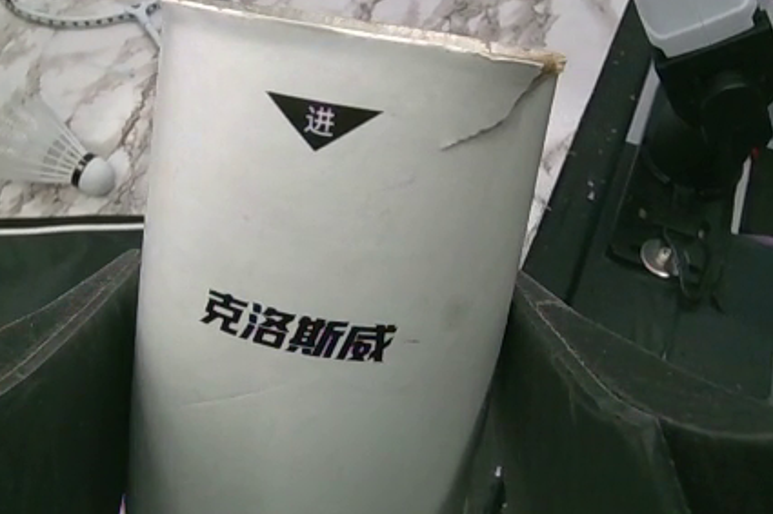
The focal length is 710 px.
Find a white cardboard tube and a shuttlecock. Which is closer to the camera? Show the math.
White cardboard tube: at (344, 166), depth ≈ 8.8 cm
Shuttlecock: at (39, 149), depth ≈ 48.9 cm
Depths: 8.8 < 48.9
Closer to the camera: white cardboard tube
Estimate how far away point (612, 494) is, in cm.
8.0
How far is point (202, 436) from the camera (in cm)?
9.8
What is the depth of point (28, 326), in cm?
10.3
